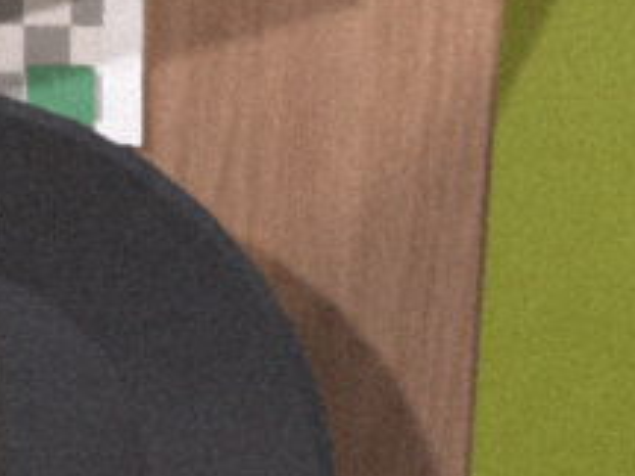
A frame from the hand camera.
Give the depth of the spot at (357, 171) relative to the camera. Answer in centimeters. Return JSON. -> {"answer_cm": 24.5}
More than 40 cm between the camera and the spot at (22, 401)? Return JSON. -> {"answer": false}
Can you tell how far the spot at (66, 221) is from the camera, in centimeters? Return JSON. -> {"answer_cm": 22.5}
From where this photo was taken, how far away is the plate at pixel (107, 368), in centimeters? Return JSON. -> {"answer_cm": 23.8}
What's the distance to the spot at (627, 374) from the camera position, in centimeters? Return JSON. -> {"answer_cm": 92.4}
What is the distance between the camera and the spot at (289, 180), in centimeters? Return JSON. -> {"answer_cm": 24.4}
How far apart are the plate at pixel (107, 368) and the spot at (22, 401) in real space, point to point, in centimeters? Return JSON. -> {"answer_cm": 1.8}
